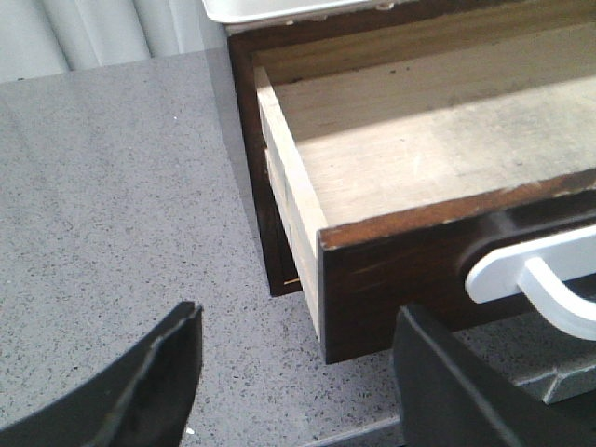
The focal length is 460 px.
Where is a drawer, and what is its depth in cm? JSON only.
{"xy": [390, 279], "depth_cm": 17.0}
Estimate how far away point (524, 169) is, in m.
0.282
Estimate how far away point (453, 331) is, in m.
0.203
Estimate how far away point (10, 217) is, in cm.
46.6
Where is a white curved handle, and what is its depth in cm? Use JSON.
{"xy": [540, 279], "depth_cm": 16.8}
